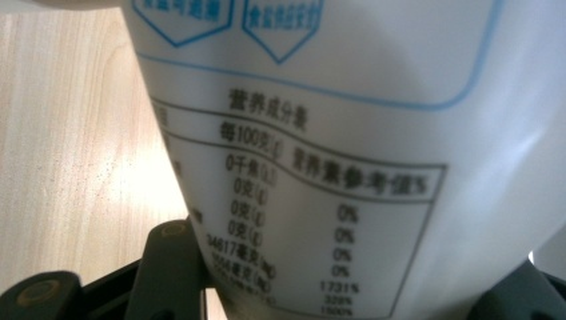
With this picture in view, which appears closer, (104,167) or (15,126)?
(15,126)

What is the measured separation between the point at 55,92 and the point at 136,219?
0.105 meters

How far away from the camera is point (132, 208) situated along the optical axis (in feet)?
0.682

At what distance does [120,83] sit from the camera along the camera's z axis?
19.2cm

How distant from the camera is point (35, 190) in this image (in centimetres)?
13.3

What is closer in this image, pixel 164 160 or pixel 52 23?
pixel 52 23

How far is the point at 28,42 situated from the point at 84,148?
5.7 centimetres

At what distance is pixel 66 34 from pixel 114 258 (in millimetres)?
136

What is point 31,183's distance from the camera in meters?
0.131

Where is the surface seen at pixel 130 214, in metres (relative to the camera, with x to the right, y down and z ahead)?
(-0.109, 0.039, 0.206)

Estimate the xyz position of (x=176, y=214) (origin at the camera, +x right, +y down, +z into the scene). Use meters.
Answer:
(-0.101, 0.052, 0.277)

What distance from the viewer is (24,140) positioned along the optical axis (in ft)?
0.420

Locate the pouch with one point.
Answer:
(347, 152)

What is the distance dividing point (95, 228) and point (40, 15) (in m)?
0.115

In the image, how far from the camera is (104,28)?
17.6 cm

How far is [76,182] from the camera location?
0.157m

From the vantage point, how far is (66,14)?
0.149 metres

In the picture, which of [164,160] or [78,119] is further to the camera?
[164,160]
